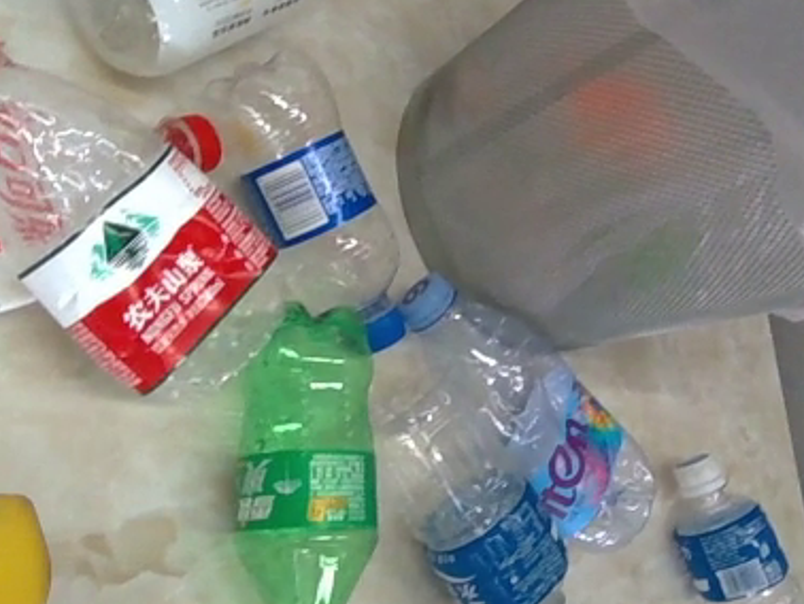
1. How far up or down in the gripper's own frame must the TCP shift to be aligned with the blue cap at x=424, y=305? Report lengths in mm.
157 down
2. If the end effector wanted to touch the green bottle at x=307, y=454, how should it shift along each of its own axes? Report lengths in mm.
65 to the left / 163 down / 206 forward
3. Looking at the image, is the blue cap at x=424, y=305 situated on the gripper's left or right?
left
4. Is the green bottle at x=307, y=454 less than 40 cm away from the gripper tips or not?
yes
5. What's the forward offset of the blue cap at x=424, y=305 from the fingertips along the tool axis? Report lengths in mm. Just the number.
319
